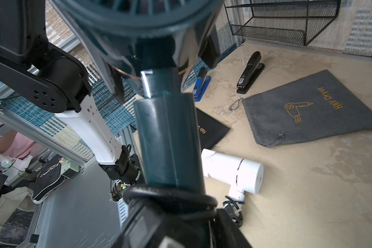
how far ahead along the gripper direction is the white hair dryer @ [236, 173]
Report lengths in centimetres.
21.2
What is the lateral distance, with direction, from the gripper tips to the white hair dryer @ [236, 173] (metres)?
right by 0.125
